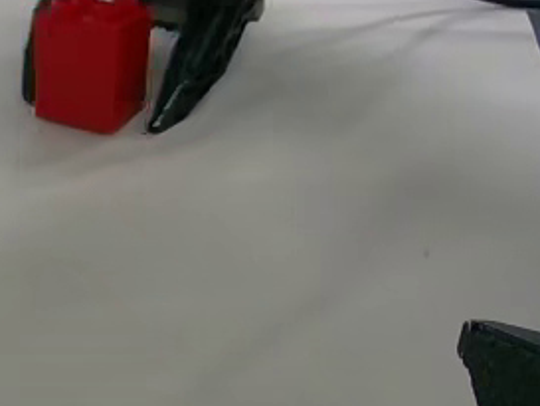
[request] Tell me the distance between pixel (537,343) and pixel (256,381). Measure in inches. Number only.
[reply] 4.1
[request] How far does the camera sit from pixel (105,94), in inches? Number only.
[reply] 11.1
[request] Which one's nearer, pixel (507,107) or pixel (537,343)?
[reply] pixel (537,343)
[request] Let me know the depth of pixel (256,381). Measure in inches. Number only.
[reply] 7.3
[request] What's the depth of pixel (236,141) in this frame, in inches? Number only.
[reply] 11.5
